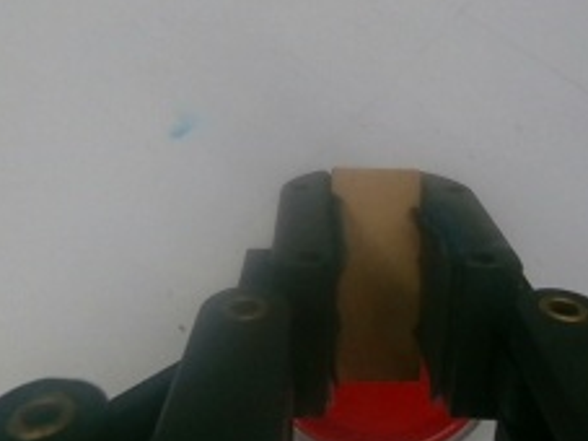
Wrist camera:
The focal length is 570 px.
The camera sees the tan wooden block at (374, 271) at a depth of 96mm.
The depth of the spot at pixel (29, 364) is 182mm.
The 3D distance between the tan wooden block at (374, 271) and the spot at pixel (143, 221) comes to 123mm.
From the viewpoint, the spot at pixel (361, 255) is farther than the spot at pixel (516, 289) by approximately 20mm.
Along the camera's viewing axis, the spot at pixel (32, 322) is 187mm out.
